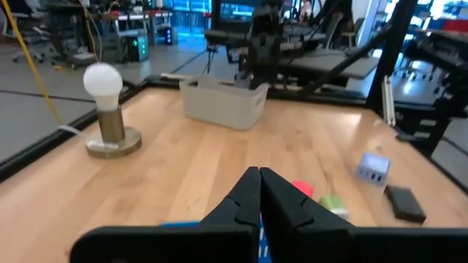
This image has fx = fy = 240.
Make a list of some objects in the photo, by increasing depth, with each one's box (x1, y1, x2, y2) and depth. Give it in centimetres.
- light bulb lamp: [83, 63, 142, 159]; 38.1 cm
- gray plastic bin: [179, 75, 268, 130]; 54.7 cm
- office chair: [2, 0, 48, 63]; 376.2 cm
- computer tower: [126, 35, 149, 62]; 457.0 cm
- computer tower: [162, 26, 178, 45]; 510.8 cm

